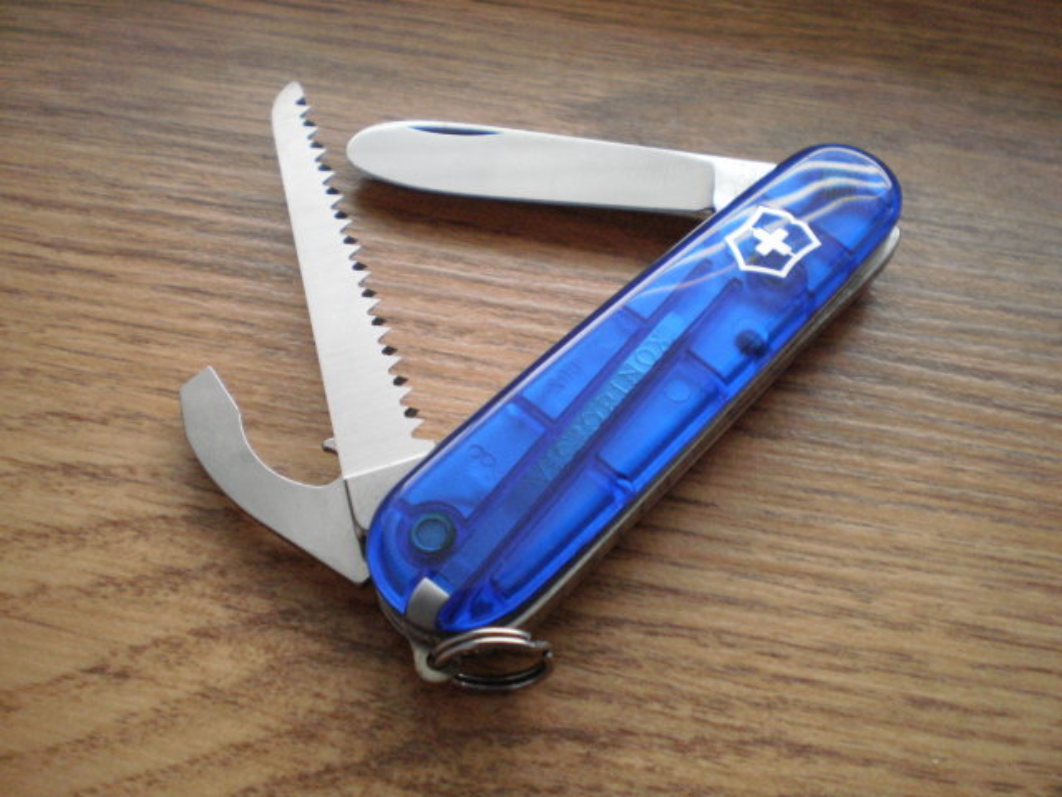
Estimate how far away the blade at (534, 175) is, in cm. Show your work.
Edge pixels: (346, 148), (747, 189)
Real span ≈ 5.1 cm
Span in the image = sqrt((747 - 346)^2 + (189 - 148)^2) = 403 px
Focal length ≈ 1100 px
Depth = focal length * real span / span in the image = 1100 * 5.1 / 403 = 13.9 cm
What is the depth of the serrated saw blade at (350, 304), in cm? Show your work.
Edge pixels: (278, 93), (410, 460)
Real span ≈ 4.4 cm
Span in the image = sqrt((410 - 278)^2 + (460 - 93)^2) = 390 px
Depth = focal length * real span / span in the image = 1100 * 4.4 / 390 = 12.4 cm
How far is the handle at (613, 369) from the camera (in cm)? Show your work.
Edge pixels: (392, 612), (888, 168)
Real span ≈ 7.2 cm
Span in the image = sqrt((888 - 392)^2 + (612 - 168)^2) = 666 px
Depth = focal length * real span / span in the image = 1100 * 7.2 / 666 = 11.9 cm
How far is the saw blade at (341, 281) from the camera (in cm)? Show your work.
Edge pixels: (274, 97), (407, 462)
Real span ≈ 4.4 cm
Span in the image = sqrt((407 - 274)^2 + (462 - 97)^2) = 388 px
Depth = focal length * real span / span in the image = 1100 * 4.4 / 388 = 12.5 cm
